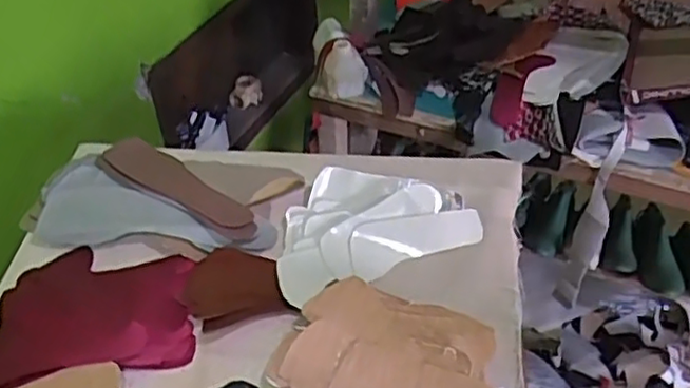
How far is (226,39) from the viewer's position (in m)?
1.65

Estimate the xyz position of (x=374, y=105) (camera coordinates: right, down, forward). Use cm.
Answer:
(5.0, -15.2, 124.7)

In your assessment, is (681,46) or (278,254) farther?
(681,46)

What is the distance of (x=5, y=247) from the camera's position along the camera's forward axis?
1.25 meters

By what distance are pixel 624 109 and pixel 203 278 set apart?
2.390 feet

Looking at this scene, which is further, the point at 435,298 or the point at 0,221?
the point at 0,221

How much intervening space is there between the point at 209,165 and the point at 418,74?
473 mm

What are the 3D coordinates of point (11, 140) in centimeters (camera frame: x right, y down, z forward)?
(-54.4, -8.7, 117.5)

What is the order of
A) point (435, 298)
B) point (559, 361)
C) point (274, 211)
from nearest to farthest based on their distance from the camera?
point (435, 298) → point (274, 211) → point (559, 361)

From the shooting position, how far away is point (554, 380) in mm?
1475

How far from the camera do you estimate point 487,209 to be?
0.92 m

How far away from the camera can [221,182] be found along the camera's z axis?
0.94 m

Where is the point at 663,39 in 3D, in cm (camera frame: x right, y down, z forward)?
(53.3, -25.9, 121.0)

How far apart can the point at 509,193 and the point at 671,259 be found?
712 mm

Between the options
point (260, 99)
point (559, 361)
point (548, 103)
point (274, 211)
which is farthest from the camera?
point (260, 99)

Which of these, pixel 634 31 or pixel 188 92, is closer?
pixel 634 31

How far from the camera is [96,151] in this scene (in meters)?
0.95

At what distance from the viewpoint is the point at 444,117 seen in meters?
1.25

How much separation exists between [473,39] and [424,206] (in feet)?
1.41

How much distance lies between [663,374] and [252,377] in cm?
113.0

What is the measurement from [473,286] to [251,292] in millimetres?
248

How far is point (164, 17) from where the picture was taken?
1.35 m

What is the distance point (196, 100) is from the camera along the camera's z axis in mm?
1628
